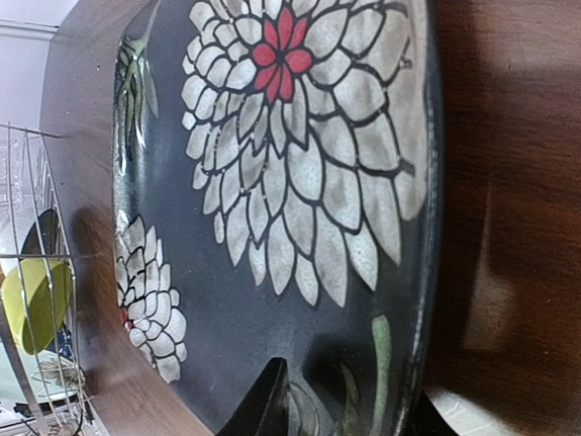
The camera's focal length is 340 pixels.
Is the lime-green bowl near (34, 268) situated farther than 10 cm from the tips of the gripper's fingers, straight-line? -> yes
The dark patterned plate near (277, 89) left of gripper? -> yes
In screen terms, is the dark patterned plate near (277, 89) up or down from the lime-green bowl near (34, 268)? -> up
